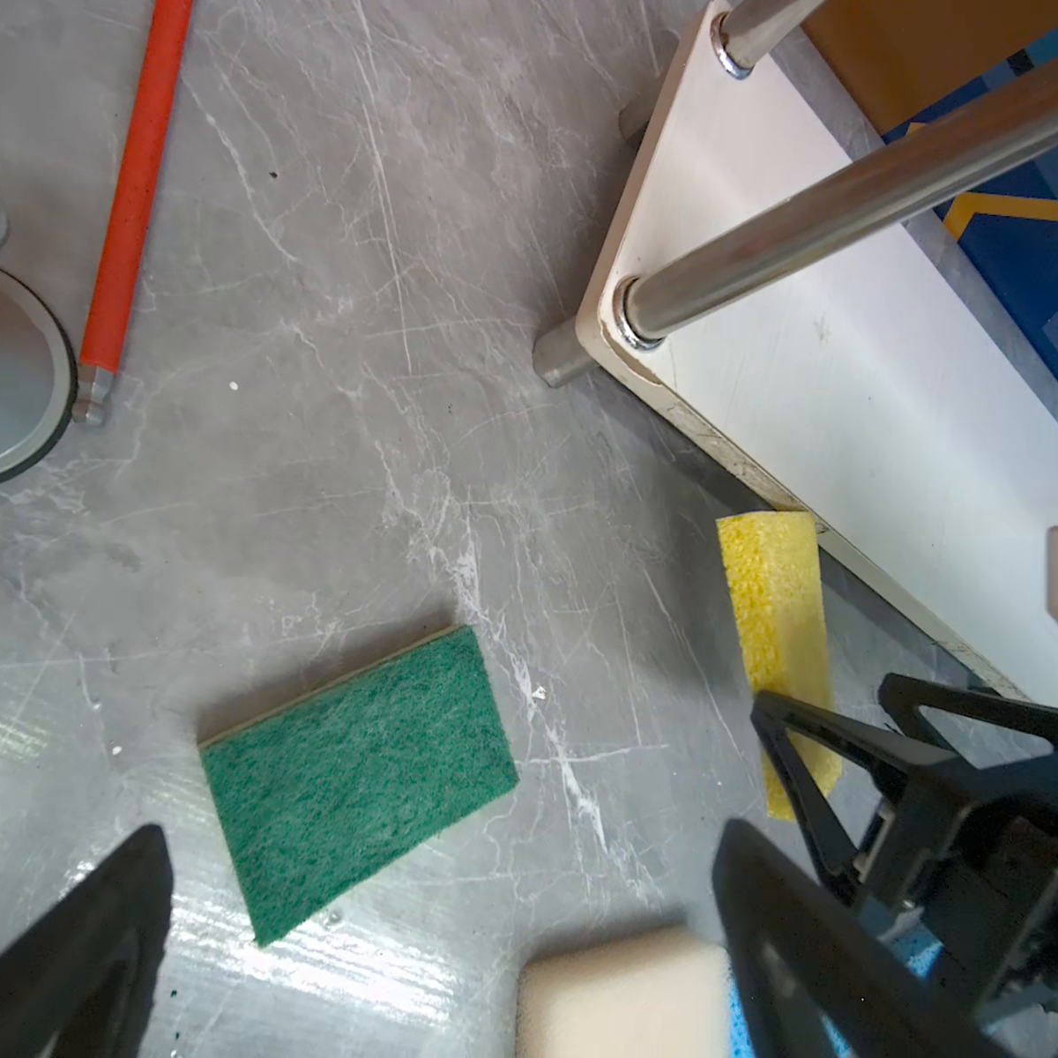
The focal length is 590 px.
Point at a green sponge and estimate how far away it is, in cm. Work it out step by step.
Location: (381, 758)
Edges: (229, 847), (499, 719)
Size in pixels = √((499 - 229)² + (847 - 719)²) = 299 px
True size ≈ 11.0 cm
Depth = focal length · true size / size in pixels = 590 · 11.0 / 299 = 21.7 cm
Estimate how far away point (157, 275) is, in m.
0.23
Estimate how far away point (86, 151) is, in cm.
21.7
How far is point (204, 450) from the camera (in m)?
0.23
